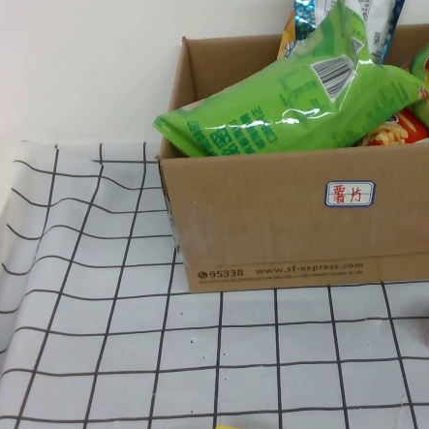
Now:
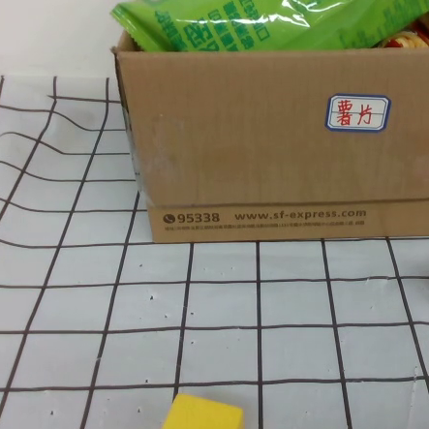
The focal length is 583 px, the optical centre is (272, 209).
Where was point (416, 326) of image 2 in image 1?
[404, 361]
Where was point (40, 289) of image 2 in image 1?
[103, 336]
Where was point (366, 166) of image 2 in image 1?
[360, 231]
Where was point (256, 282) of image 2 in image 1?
[274, 325]
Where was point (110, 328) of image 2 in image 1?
[161, 368]
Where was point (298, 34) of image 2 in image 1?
[299, 137]
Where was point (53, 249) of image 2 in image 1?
[111, 301]
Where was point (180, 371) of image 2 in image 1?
[217, 403]
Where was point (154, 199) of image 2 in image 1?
[190, 262]
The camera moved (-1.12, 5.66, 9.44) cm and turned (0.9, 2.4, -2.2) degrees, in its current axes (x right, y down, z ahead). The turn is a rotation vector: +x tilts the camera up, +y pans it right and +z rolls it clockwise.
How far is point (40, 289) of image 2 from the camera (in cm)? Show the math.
Match in image 1: (103, 336)
Lens distortion: small
With the camera's turn undone = (103, 336) rotated by (-0.9, -2.4, 2.2) degrees = (71, 340)
Shift in y = 340 - 289 = 51 px
Pixels from centre = 340 - 209 = 131 px
Depth = (focal length · move down - pixels from centre · move ahead) / shift = (583 · 5.66 - 131 · 9.44) / 51 = (3299.78 - 1236.64) / 51 = 2063.14 / 51 = 40.5 cm
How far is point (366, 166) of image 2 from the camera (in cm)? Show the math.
Match in image 1: (360, 231)
Lens distortion: small
With the camera's turn undone = (360, 231) rotated by (-0.9, -2.4, 2.2) degrees = (334, 243)
Shift in y = 243 - 166 = 77 px
Pixels from centre = 243 - 209 = 34 px
Depth = (focal length · move down - pixels from centre · move ahead) / shift = (583 · 5.66 - 34 · 9.44) / 77 = (3299.78 - 320.96) / 77 = 2978.82 / 77 = 38.7 cm
